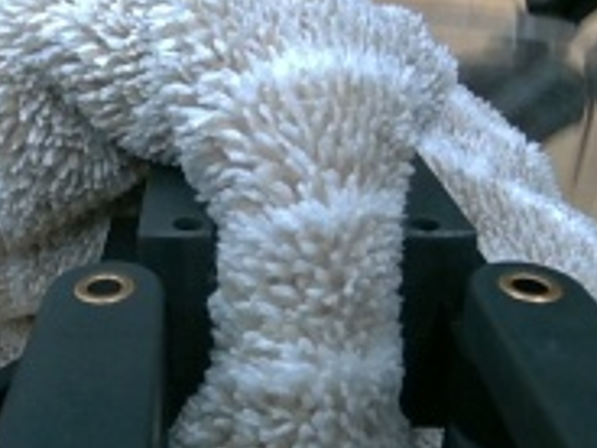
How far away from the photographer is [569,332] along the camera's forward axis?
7.1 cm

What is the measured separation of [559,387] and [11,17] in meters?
0.076

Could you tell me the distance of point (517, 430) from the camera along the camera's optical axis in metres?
0.066

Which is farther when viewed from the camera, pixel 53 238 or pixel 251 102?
pixel 53 238

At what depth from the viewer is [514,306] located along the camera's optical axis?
7.5 centimetres

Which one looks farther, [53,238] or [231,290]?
[53,238]

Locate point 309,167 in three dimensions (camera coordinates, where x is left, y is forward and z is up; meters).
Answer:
(-0.001, 0.079, 0.006)

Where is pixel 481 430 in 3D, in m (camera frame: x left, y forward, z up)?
(-0.019, 0.076, -0.021)

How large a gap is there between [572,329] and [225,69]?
1.84 inches

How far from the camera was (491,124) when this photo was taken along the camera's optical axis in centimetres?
11.3

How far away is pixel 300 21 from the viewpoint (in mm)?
84

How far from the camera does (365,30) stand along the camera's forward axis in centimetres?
8.6

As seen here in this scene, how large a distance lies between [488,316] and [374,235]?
0.047 ft

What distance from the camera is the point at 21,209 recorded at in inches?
3.63

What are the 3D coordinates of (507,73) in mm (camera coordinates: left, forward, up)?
(-54, 189, 40)

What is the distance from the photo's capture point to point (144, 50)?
0.279ft

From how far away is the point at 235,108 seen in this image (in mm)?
81

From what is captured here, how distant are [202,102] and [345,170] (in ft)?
0.061

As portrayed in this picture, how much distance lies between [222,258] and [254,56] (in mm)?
24
